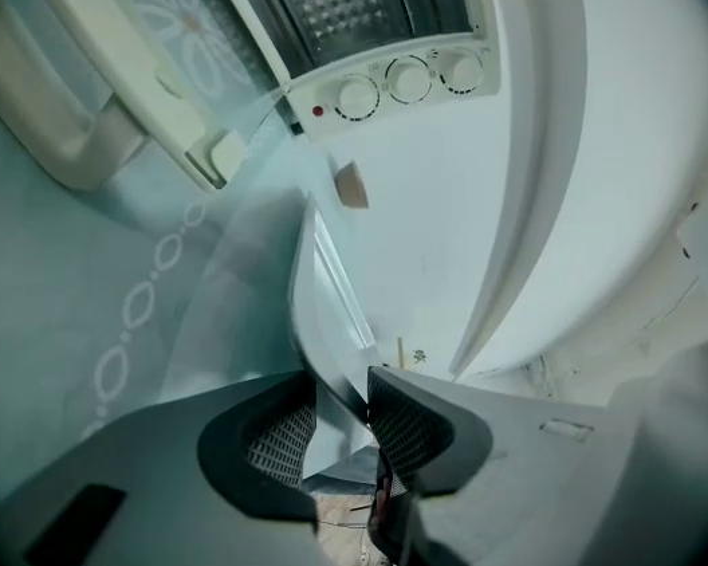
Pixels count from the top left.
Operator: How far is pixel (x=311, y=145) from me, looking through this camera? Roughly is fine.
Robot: I'd estimate 29 centimeters.
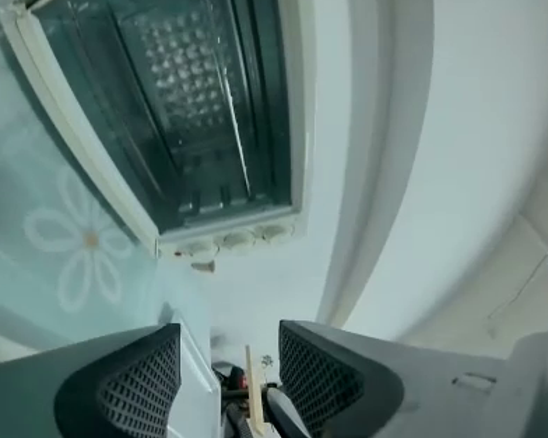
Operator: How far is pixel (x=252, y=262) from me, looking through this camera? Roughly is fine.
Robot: I'd estimate 98 centimeters.
